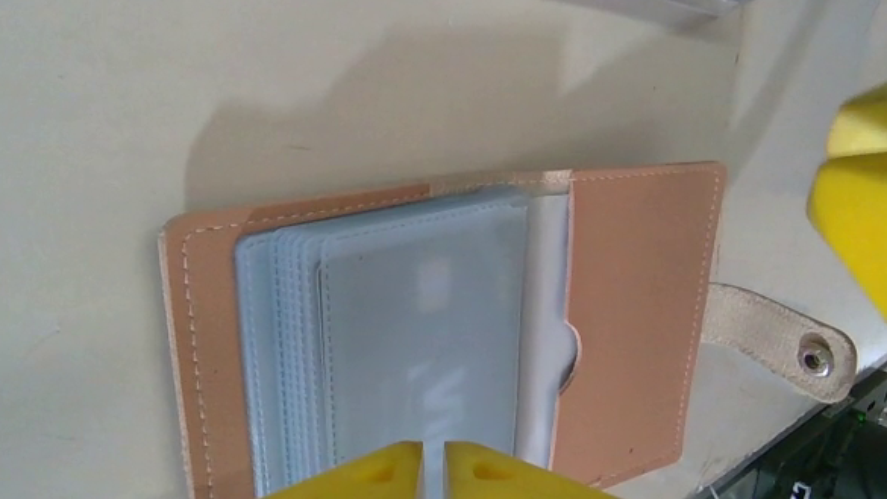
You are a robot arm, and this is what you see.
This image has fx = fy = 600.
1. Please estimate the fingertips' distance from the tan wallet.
approx 10 centimeters
